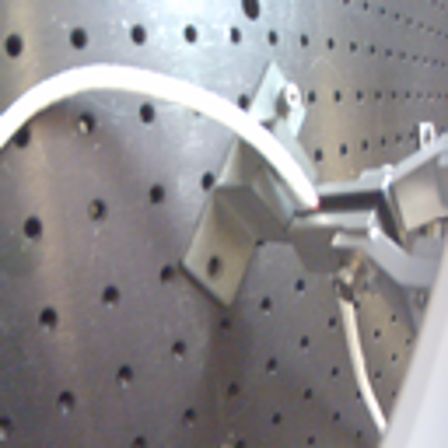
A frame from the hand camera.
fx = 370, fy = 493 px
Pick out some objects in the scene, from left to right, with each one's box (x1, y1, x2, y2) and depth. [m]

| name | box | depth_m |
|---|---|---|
| white cable | [0, 63, 318, 206] | 0.108 |
| gray metal bracket | [182, 63, 315, 304] | 0.146 |

